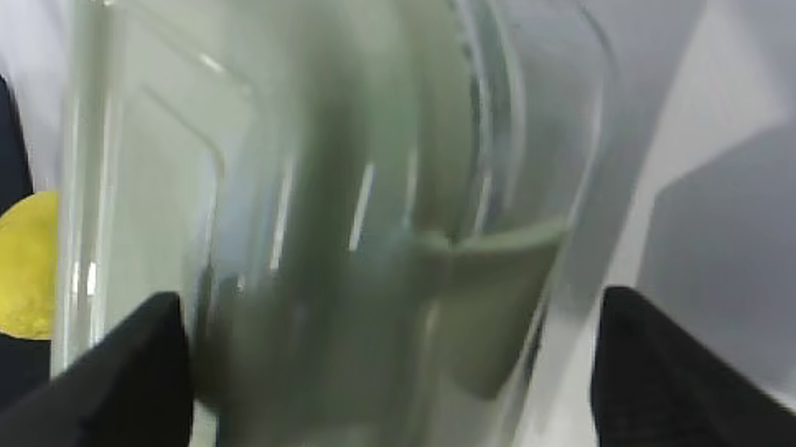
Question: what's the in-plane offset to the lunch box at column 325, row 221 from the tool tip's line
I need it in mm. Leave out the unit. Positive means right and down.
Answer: [-7, -31]

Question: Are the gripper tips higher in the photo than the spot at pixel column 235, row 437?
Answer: yes

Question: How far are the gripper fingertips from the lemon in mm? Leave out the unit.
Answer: 190

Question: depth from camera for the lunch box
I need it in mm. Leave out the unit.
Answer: 90

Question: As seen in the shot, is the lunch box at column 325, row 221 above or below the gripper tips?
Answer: above

